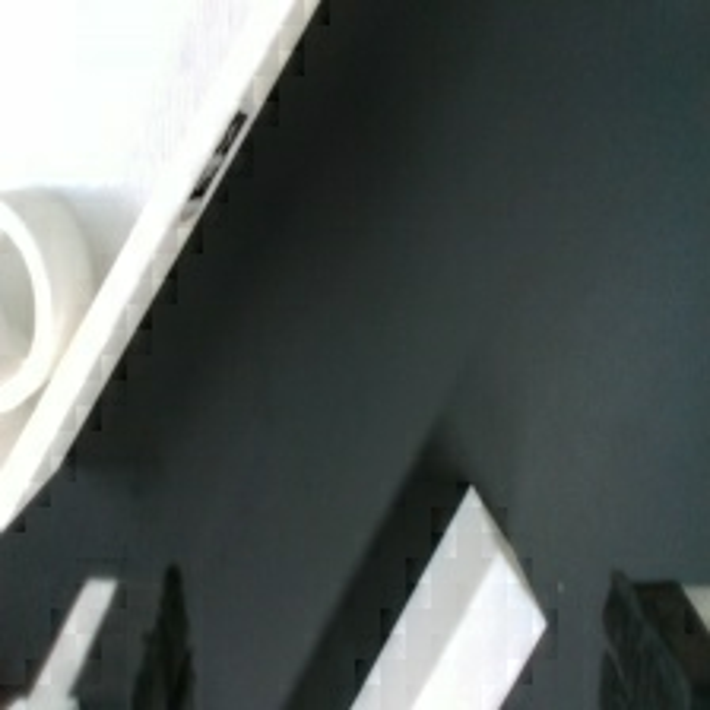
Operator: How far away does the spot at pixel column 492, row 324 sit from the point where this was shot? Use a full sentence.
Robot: The distance between the camera and the spot at pixel column 492, row 324 comes out to 17.0 cm.
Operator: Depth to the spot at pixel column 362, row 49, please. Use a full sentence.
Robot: Seen from the camera, the spot at pixel column 362, row 49 lies at a depth of 15.7 cm.
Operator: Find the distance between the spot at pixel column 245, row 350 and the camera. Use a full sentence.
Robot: The spot at pixel column 245, row 350 sits 16.6 cm from the camera.
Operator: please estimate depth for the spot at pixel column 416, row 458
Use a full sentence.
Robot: The range from the camera to the spot at pixel column 416, row 458 is 17.3 cm.
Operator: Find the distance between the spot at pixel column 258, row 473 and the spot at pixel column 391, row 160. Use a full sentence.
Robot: Going straight from the spot at pixel column 258, row 473 to the spot at pixel column 391, row 160 covers 7.4 cm.
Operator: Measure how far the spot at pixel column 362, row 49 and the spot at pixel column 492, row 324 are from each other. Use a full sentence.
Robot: Taking depth into account, the spot at pixel column 362, row 49 and the spot at pixel column 492, row 324 are 6.7 cm apart.
